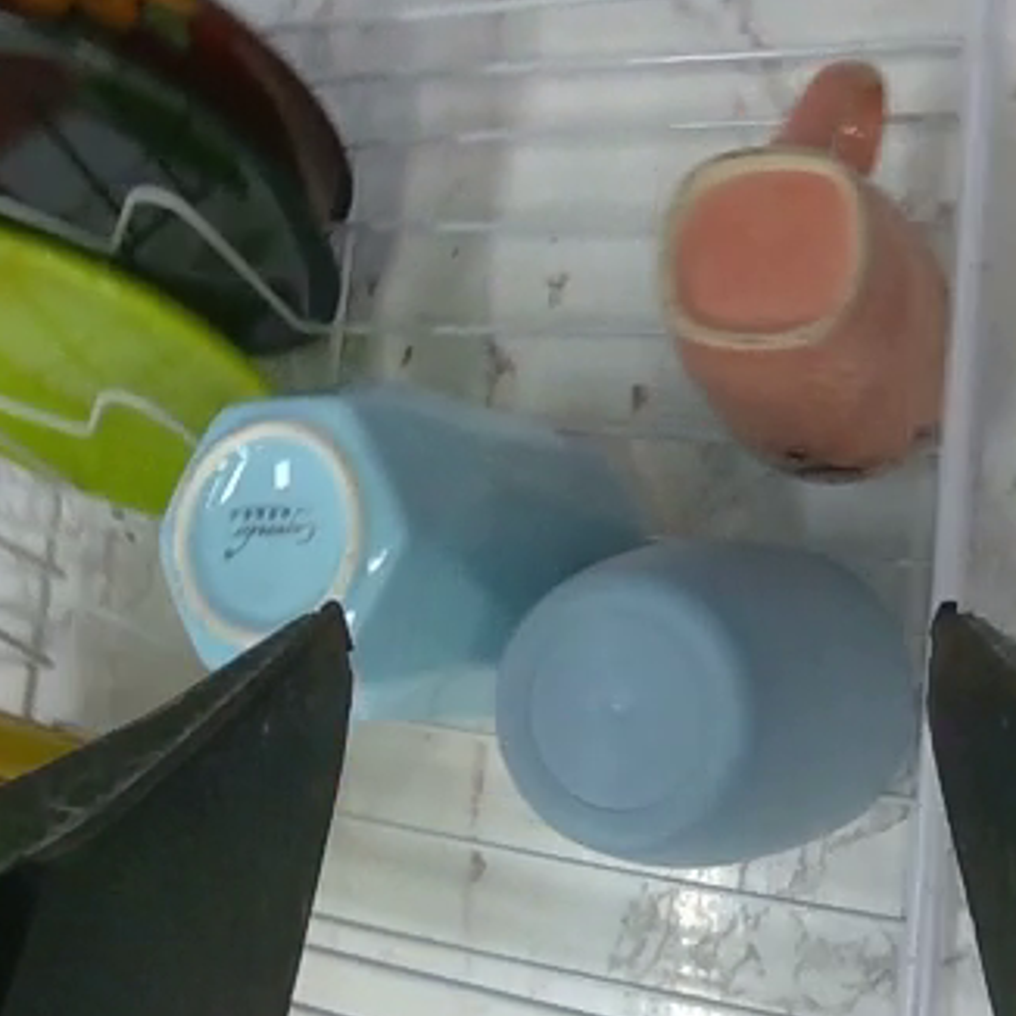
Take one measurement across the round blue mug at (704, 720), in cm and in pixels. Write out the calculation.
True size ≈ 6.1 cm
Edge pixels: (704, 543), (704, 864)
Size in the image = 864 − 543 = 321 px
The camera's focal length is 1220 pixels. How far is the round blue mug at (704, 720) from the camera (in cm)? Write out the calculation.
Distance = focal length × true size / size in the image = 1220 × 6.1 / 321 = 23.2 cm
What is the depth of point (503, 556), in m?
0.265
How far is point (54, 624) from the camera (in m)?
0.444
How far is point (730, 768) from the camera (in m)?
0.215
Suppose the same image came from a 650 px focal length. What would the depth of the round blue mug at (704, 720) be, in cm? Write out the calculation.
Distance = focal length × true size / size in the image = 650 × 6.1 / 321 = 12.4 cm
